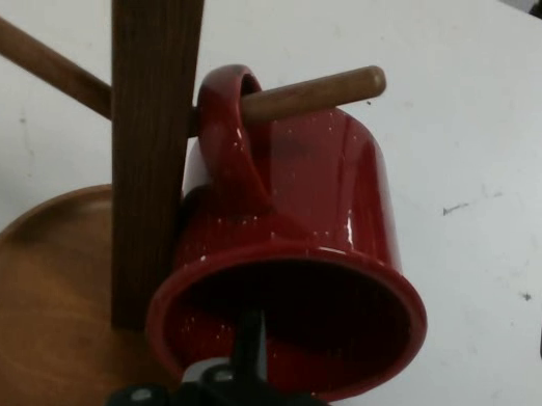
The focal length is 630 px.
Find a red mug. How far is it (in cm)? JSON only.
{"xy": [288, 233], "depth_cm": 19.5}
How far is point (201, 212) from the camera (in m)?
0.214
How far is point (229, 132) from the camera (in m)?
0.189
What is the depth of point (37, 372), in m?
0.267
